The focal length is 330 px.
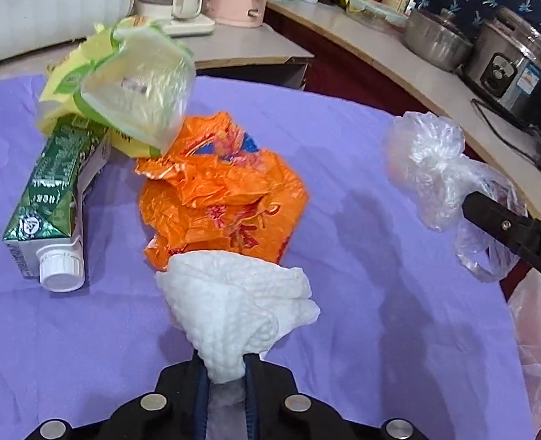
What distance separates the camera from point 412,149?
7.55 inches

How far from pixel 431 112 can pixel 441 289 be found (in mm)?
374

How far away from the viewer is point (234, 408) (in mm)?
101

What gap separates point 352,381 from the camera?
0.198 metres

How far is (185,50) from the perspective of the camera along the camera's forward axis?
0.205m

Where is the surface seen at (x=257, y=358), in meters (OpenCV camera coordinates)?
(-0.003, 0.043, 0.098)

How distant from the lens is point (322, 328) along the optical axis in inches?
8.55

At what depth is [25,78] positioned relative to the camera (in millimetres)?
310

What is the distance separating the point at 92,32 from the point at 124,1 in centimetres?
8.1

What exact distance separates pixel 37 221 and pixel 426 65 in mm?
841

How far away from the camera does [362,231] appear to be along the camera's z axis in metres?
0.290

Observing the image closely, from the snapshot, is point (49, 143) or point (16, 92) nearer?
point (49, 143)

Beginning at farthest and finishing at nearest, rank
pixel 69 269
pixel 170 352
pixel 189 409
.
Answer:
pixel 170 352 → pixel 69 269 → pixel 189 409

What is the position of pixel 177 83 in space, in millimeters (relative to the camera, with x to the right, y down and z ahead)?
(-61, -96, 208)

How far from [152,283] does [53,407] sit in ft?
0.338

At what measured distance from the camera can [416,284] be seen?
0.270 m

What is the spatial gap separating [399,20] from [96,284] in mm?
922

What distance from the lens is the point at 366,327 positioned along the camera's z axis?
22.8 cm

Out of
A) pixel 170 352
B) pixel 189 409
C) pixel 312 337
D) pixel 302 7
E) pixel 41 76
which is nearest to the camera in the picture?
pixel 189 409

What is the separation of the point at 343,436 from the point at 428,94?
608 millimetres

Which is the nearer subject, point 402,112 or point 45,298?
point 45,298

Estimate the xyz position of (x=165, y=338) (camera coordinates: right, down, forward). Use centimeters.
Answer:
(-6.2, 7.1, 18.1)

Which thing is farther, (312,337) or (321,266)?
(321,266)
